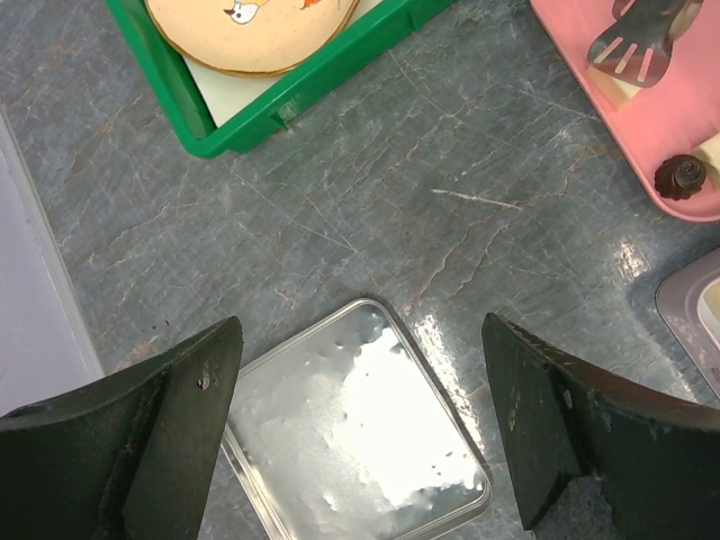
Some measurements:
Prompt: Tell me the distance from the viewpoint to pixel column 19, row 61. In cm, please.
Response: Approx. 43.5 cm.

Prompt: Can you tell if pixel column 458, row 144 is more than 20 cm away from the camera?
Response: Yes.

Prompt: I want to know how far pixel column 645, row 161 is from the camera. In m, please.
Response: Approx. 0.296 m.

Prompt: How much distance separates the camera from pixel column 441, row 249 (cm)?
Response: Approx. 33.6 cm.

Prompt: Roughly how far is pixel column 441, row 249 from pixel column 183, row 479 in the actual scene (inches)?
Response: Approx. 10.4 in.

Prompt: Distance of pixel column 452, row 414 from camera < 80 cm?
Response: Yes.

